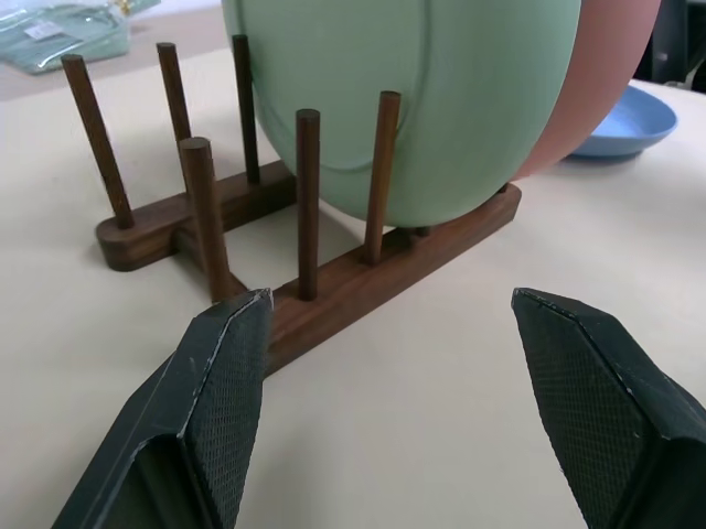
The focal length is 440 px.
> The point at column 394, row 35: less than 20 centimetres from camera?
Yes.
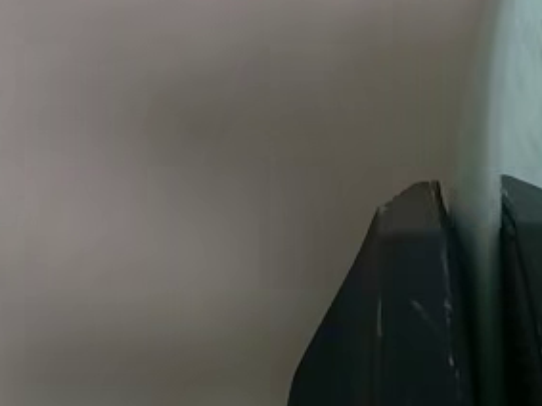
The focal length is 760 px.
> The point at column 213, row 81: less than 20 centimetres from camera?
Yes.
